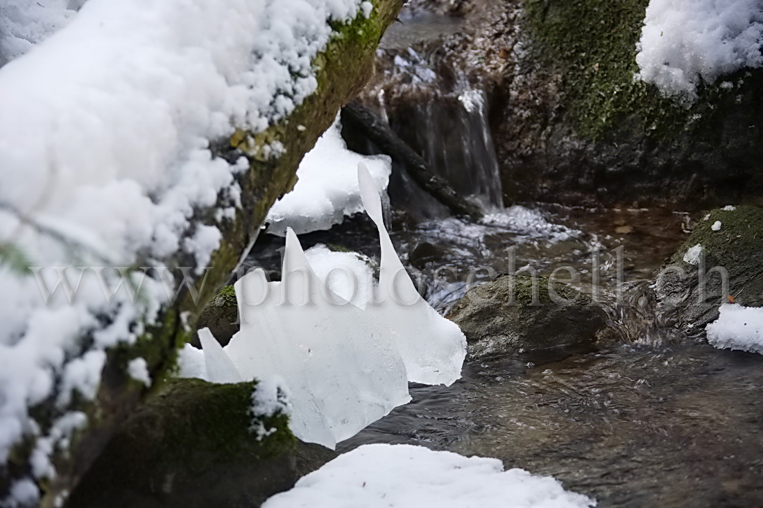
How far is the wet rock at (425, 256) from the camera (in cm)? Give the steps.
Edges: (409, 263), (438, 247)
Real size ≈ 30.9 cm
Size in pixels = √((438 - 409)² + (263 - 247)²) = 33 px
Focal length ≈ 680 px
Distance from the camera = focal length · real size / size in pixels = 680 · 30.9 / 33 = 636.7 cm
